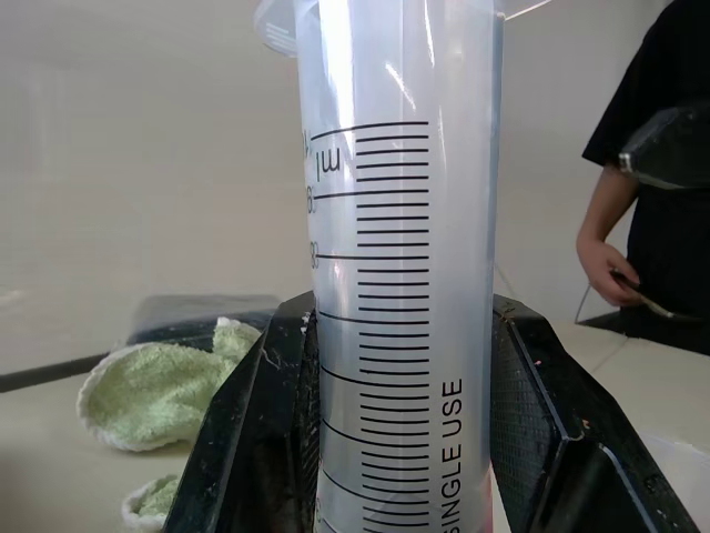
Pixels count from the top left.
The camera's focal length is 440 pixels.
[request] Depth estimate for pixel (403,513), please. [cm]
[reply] 7.8 centimeters
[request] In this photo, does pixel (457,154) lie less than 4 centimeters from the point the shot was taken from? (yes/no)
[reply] no
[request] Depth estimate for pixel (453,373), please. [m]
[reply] 0.075 meters
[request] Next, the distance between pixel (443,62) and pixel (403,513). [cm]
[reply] 7.7 centimeters
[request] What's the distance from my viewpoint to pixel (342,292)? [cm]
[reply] 7.5 centimeters
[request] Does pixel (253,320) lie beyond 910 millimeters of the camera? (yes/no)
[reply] no
